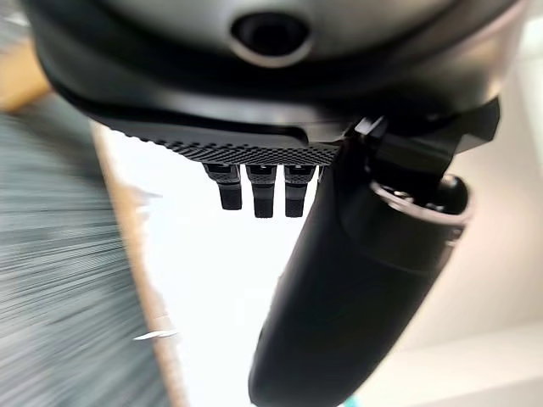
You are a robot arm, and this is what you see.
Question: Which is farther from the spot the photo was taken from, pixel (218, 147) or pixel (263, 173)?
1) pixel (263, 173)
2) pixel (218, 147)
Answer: 1

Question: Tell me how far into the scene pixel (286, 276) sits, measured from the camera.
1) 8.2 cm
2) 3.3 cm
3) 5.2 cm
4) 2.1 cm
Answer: 1

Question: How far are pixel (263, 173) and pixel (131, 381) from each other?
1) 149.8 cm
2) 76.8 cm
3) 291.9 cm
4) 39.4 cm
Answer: 2

